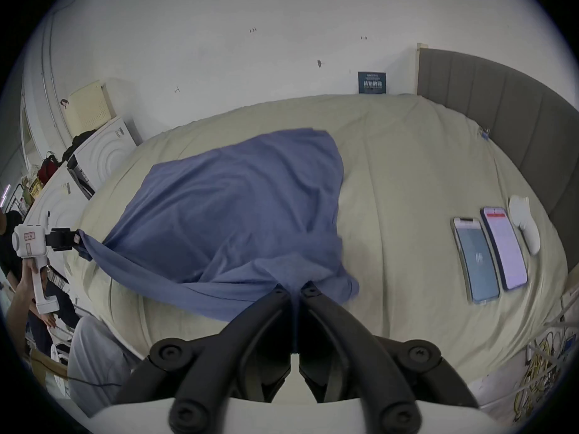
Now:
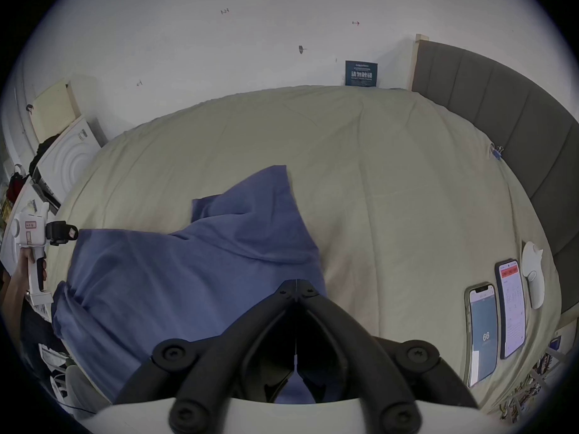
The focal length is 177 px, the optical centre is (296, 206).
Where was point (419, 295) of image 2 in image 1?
[408, 213]
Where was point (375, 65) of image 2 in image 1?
[384, 74]
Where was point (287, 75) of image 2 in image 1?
[309, 86]
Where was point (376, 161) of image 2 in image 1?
[376, 140]
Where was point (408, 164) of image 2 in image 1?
[401, 142]
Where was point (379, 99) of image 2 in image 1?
[386, 102]
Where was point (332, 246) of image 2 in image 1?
[343, 183]
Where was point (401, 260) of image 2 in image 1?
[392, 192]
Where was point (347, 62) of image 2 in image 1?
[359, 73]
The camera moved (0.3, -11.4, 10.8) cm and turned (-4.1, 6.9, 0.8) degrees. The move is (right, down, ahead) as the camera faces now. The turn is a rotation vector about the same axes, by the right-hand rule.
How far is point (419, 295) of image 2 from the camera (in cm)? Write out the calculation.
In image 1: (408, 213)
Lens distortion: too large to triangulate
Depth ≈ 15.9 cm
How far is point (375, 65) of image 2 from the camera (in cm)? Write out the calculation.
In image 1: (384, 74)
Lens distortion: too large to triangulate
Depth ≈ 67.6 cm
